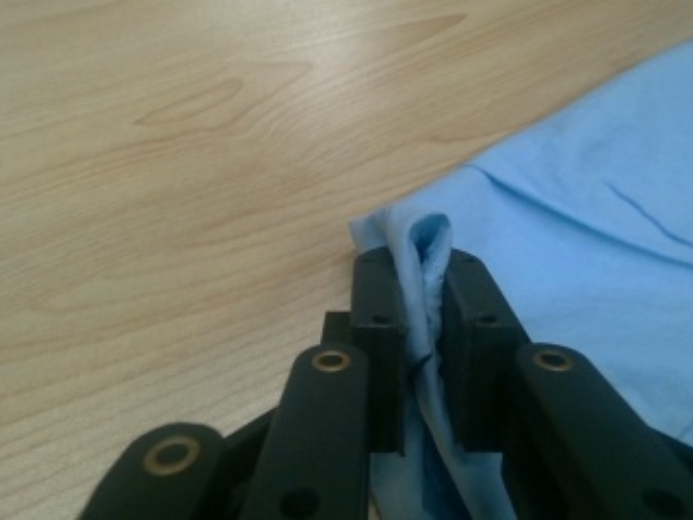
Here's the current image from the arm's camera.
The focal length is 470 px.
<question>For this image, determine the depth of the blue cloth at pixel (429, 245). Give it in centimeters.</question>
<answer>approx. 10.4 centimeters</answer>
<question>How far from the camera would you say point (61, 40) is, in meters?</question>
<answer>approx. 0.163 meters</answer>
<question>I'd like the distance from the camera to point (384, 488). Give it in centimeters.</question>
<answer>approx. 8.2 centimeters</answer>
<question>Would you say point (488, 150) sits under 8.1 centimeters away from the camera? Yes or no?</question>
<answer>no</answer>
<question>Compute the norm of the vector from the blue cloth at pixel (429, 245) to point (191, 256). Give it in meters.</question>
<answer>approx. 0.061 meters</answer>
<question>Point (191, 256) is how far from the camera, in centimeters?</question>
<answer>approx. 12.2 centimeters</answer>
